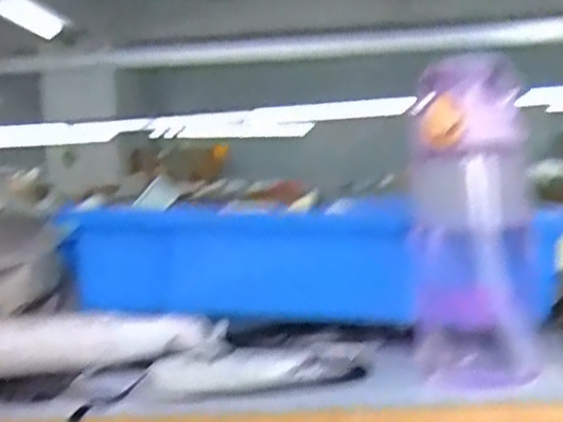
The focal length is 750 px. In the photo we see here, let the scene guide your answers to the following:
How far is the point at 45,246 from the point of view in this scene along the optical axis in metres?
0.582

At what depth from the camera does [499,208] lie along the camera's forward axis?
447 millimetres

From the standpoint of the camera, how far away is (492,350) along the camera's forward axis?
0.490 m

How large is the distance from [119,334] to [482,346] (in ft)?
0.814

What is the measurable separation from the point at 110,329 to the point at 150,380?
0.068m

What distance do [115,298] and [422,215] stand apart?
25.3 cm

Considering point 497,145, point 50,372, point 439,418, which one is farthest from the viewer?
point 50,372

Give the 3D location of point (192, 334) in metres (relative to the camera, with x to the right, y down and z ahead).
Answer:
(-0.065, 0.090, 0.543)

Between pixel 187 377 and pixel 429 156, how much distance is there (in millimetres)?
203

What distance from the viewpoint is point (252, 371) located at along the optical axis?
467 mm

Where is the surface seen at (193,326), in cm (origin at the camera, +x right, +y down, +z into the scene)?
(-6.5, 8.4, 54.8)

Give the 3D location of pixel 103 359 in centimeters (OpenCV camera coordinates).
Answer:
(-12.4, 10.3, 51.7)

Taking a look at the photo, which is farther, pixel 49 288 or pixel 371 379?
pixel 49 288

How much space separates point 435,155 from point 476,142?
25mm

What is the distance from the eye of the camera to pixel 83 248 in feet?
1.920

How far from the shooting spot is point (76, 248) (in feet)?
1.943

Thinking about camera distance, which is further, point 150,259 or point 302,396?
point 150,259

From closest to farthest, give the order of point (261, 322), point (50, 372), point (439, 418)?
point (439, 418) < point (50, 372) < point (261, 322)

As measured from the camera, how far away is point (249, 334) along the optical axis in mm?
554

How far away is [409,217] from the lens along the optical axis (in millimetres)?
479

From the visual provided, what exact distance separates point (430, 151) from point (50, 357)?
0.941 ft

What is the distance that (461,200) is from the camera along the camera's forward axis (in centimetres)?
45.5

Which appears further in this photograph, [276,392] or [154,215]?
[154,215]
